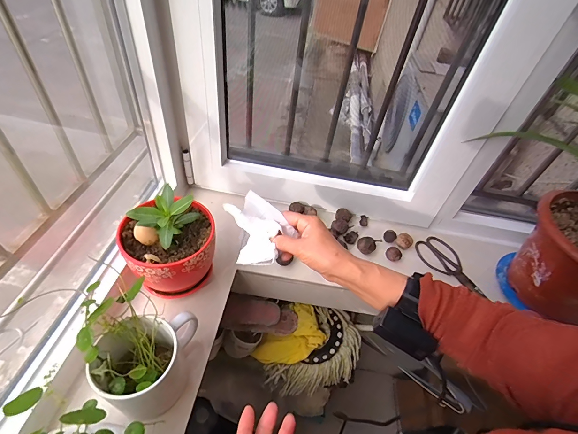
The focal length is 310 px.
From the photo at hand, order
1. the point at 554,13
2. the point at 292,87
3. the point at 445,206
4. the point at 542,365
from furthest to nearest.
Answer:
the point at 292,87, the point at 445,206, the point at 554,13, the point at 542,365

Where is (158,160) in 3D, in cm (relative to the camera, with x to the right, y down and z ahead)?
(-27.7, -11.9, 65.2)

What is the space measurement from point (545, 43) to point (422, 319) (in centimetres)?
51.0

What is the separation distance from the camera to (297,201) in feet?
2.408

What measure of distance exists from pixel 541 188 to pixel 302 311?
1.070 meters

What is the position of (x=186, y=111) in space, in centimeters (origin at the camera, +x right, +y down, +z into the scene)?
(-20.4, -21.0, 61.2)

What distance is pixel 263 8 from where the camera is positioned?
713 millimetres

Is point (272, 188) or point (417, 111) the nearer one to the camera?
point (272, 188)

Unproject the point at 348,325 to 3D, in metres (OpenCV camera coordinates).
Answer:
(0.148, 0.270, 0.764)

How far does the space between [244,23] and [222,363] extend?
86.3cm

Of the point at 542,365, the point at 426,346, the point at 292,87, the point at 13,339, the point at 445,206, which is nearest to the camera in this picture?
the point at 542,365

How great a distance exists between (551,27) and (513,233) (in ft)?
1.423

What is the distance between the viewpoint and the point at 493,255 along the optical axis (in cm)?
72.9

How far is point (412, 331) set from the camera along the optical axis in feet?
1.185

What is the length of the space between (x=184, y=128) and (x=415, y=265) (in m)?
0.564

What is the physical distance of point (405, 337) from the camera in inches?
14.01

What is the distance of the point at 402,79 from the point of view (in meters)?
1.608

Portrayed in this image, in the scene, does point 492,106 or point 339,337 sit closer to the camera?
point 492,106

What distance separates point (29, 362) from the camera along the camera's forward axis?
409 mm

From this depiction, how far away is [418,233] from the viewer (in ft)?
2.381

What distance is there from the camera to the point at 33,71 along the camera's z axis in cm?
60.0

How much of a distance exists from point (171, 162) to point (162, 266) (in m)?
0.281

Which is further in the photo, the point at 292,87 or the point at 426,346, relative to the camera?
the point at 292,87
